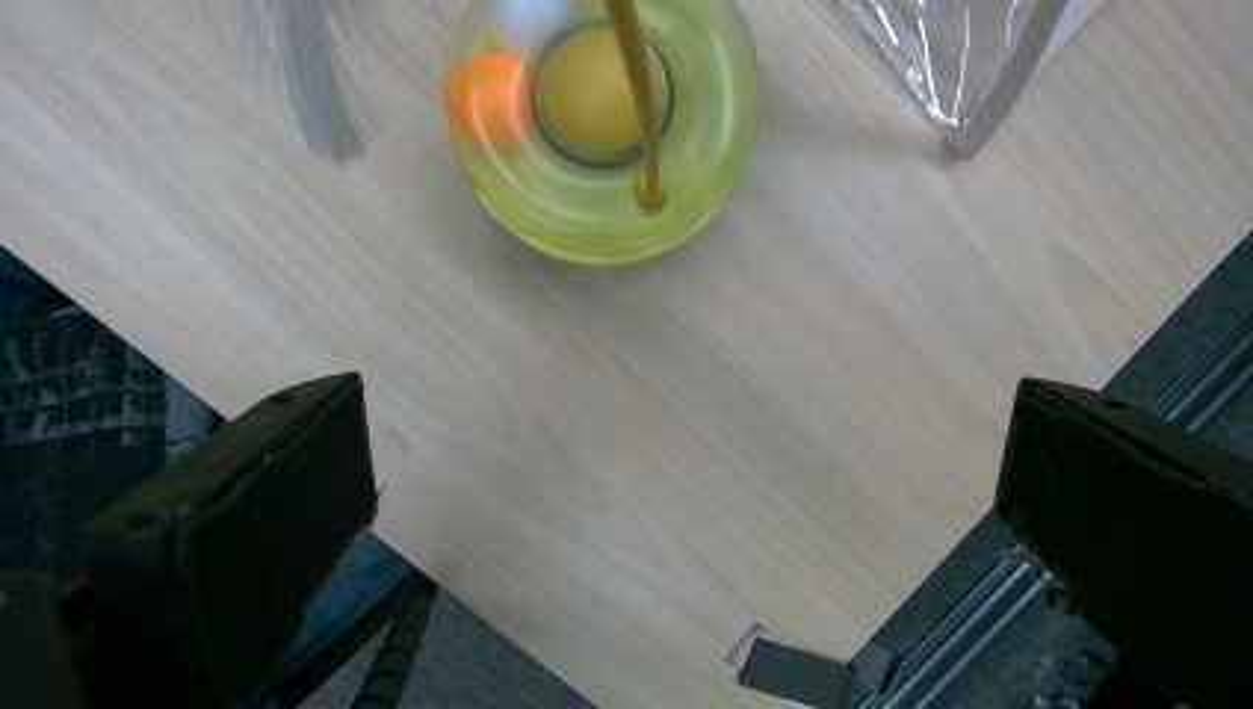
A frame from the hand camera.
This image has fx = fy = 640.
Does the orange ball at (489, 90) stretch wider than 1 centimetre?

yep

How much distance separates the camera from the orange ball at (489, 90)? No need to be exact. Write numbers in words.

seventeen centimetres

